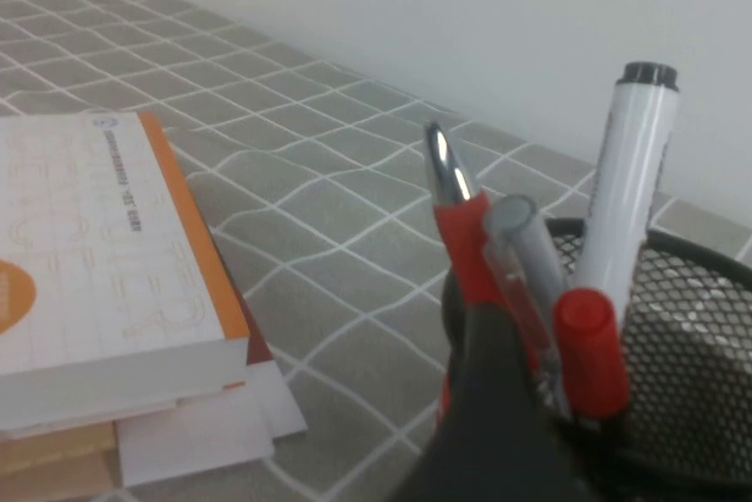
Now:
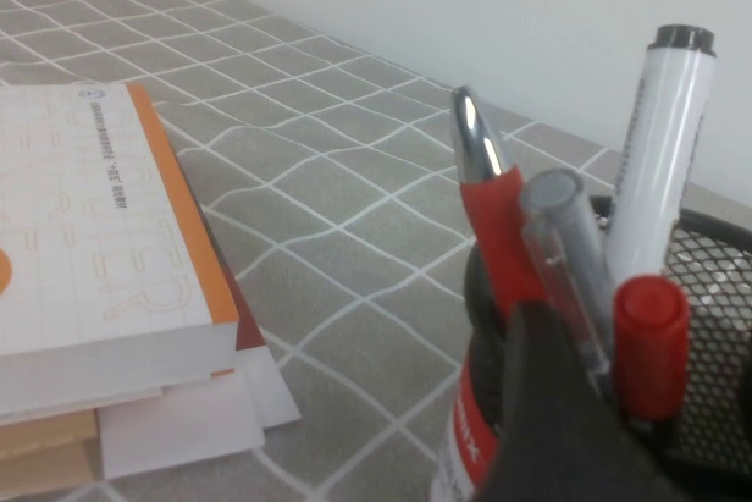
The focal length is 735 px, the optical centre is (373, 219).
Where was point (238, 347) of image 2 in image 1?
[248, 362]
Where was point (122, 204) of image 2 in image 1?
[137, 228]
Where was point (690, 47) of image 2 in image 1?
[654, 82]
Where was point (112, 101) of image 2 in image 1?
[125, 129]
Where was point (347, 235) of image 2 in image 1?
[349, 254]
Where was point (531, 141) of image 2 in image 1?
[526, 161]
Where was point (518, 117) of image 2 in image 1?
[513, 138]
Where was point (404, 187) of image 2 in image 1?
[403, 207]
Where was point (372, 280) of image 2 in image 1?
[374, 297]
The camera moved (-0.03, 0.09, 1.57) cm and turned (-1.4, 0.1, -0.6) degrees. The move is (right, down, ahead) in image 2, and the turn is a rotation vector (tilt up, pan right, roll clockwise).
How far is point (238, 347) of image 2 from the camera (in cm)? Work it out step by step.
In image 1: (248, 362)
Lens distortion: small
With the camera's turn undone = (248, 362) rotated by (1.4, -0.1, 0.6) degrees = (246, 342)
Parallax in x = 246 - 238 = 8 px, too small to triangulate
Depth by eye ~ 27.7 cm
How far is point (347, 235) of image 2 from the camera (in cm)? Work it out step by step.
In image 1: (349, 254)
Lens distortion: small
With the camera's turn undone = (349, 254) rotated by (1.4, -0.1, 0.6) degrees = (347, 236)
Parallax in y = 236 - 235 = 1 px, too small to triangulate
Depth by eye ~ 35.3 cm
